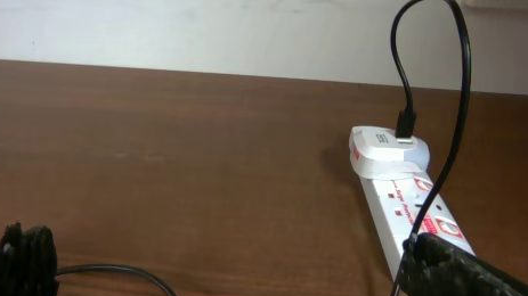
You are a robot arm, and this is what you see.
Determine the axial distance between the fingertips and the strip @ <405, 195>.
20.7 centimetres

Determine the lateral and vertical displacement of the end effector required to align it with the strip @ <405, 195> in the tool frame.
right 15.5 centimetres, down 13.9 centimetres

